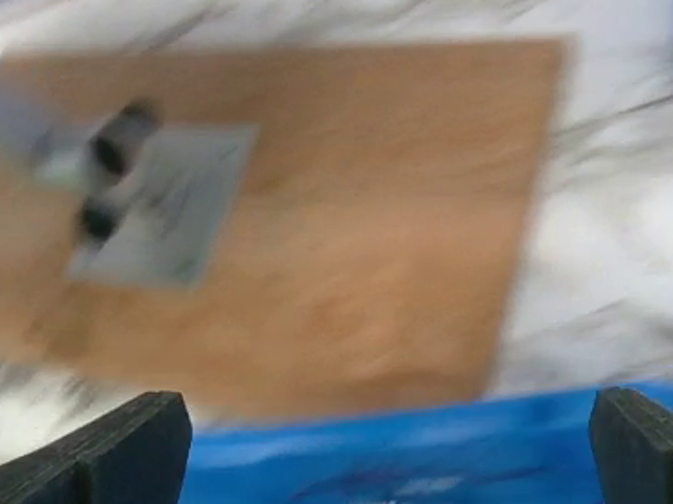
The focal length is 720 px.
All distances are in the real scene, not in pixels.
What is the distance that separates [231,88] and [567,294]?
0.804 ft

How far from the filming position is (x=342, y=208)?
378 mm

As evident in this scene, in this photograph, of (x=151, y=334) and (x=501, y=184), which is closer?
(x=501, y=184)

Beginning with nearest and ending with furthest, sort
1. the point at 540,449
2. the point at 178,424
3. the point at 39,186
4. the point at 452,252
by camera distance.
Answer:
the point at 178,424 → the point at 540,449 → the point at 452,252 → the point at 39,186

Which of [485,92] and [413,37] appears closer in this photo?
[485,92]

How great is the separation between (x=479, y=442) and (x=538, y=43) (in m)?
0.24

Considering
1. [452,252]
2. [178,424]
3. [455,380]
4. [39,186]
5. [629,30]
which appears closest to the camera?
[178,424]

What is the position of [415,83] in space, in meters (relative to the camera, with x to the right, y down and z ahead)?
(0.043, -0.090, 0.391)

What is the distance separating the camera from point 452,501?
0.29 metres

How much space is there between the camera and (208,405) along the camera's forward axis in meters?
0.37

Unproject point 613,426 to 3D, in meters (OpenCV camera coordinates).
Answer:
(0.053, 0.033, 0.131)

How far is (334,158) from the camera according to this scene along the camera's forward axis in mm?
394

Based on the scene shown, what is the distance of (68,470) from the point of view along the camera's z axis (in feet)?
0.33

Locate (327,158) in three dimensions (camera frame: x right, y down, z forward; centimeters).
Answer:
(-0.4, -5.0, 39.6)

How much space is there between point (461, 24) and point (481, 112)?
75 millimetres

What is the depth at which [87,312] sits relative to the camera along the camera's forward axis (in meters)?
0.43

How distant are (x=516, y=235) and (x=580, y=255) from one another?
31 millimetres

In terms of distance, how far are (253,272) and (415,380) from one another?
0.372 ft

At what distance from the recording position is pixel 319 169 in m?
0.40

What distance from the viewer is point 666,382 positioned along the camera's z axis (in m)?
0.28

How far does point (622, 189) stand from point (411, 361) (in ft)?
0.41

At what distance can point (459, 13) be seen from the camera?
16.36 inches

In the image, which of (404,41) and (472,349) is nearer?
(472,349)
